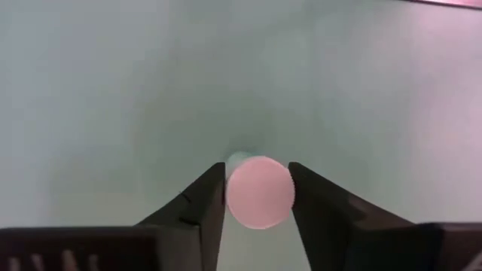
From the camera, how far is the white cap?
The camera is 8.8 centimeters from the white cap.
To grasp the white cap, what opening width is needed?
About 2.5 centimeters, judging by the image.
